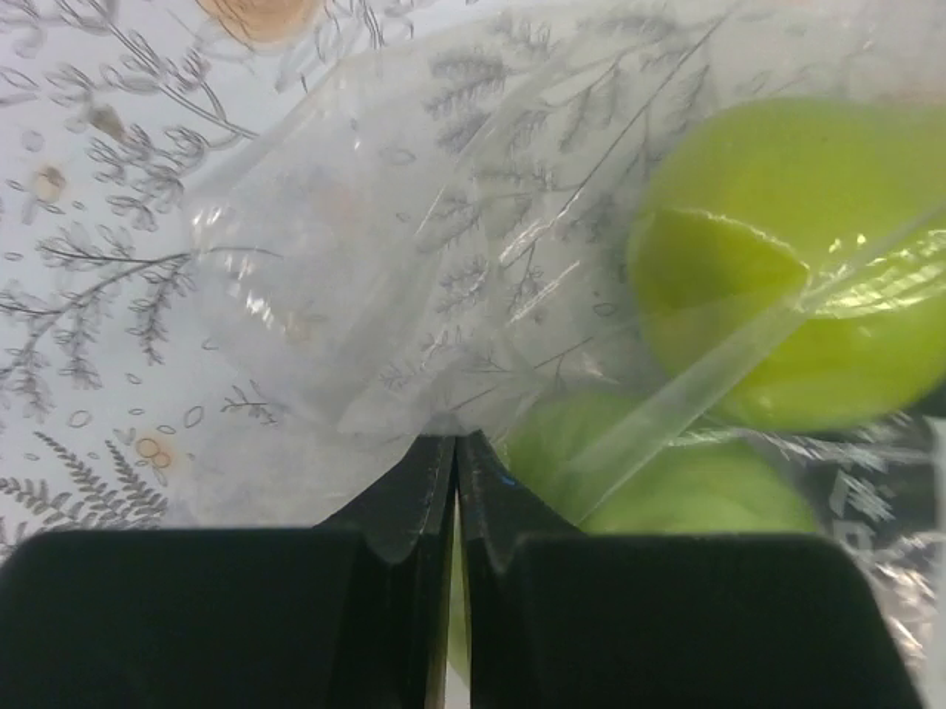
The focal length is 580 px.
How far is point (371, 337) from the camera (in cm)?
18.8
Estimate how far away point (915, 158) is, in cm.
11.6
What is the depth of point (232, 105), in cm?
16.7
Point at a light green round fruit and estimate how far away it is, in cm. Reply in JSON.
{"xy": [784, 191], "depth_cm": 12.0}
